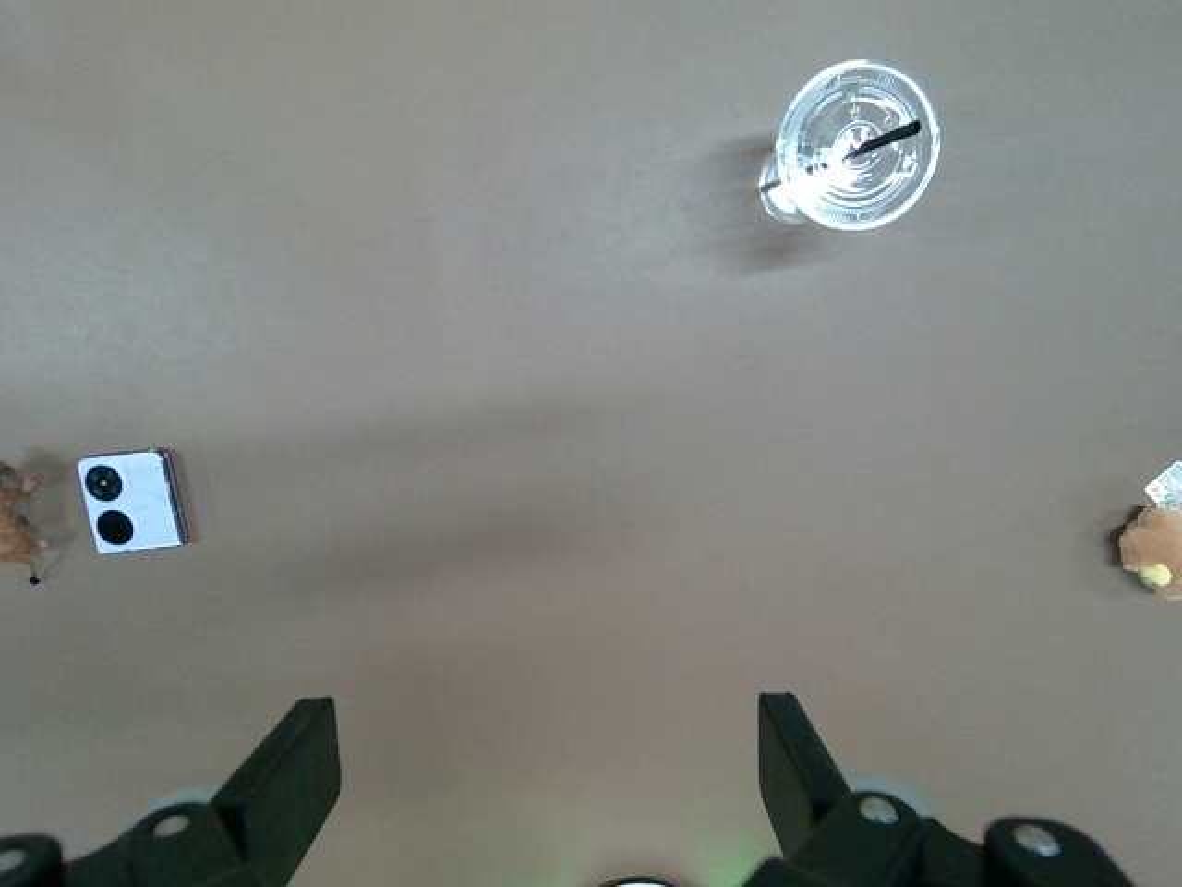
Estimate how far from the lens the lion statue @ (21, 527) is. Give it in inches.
approx. 24.0 in

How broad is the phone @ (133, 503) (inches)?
approx. 3.2 in

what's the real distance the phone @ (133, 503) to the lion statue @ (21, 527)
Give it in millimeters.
approx. 104 mm

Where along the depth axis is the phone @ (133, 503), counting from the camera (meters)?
approx. 0.605 m

